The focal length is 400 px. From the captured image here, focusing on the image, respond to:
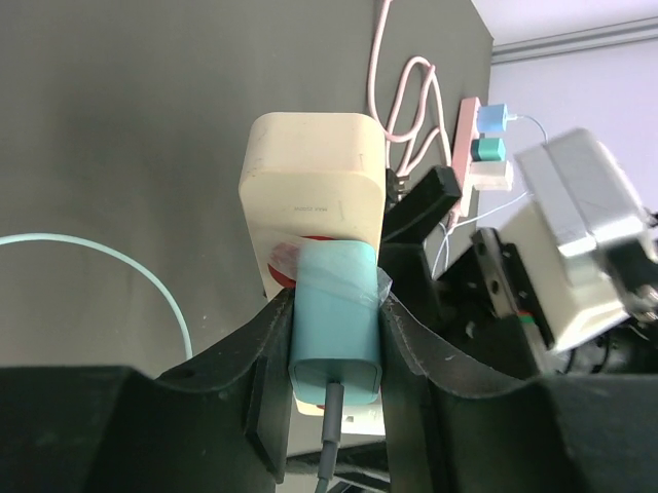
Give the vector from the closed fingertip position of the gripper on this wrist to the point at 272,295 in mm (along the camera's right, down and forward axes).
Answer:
(-26, 1, 17)

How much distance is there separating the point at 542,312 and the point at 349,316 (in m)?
0.087

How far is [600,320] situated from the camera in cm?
14.4

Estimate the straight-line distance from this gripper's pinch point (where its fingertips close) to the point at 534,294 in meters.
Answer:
0.081

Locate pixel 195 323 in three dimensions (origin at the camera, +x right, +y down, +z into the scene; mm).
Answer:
(-98, 53, 282)

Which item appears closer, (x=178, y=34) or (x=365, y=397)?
(x=365, y=397)

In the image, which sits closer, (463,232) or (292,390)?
(292,390)

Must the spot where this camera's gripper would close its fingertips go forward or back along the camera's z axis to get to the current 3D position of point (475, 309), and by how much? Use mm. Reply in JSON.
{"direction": "forward", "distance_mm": 31}

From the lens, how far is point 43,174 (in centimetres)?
19.9

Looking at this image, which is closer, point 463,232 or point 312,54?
point 312,54

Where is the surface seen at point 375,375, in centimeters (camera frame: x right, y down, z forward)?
(1.3, 3.9, 12.2)

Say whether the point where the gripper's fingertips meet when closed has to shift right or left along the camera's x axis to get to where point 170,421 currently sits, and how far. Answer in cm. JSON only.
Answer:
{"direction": "left", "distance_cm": 2.0}

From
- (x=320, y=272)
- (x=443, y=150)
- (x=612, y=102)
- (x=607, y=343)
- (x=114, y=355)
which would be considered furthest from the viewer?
(x=612, y=102)

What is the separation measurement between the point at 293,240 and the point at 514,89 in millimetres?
856

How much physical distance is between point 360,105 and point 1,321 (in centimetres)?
35.5

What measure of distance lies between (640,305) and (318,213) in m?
0.100

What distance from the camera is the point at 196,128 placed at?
0.268 metres

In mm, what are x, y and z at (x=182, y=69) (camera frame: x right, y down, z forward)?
(-97, -114, 255)

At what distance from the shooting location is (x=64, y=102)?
8.01 inches

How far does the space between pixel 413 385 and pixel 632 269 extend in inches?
3.35

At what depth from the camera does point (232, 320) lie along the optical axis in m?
0.310

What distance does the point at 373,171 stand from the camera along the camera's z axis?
0.118 metres

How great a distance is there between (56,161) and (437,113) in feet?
1.691

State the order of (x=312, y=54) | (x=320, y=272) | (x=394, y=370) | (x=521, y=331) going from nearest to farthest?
(x=394, y=370) → (x=320, y=272) → (x=521, y=331) → (x=312, y=54)

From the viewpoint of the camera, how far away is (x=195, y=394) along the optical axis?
1.89 inches

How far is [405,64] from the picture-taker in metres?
0.501

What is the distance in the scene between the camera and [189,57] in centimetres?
25.9
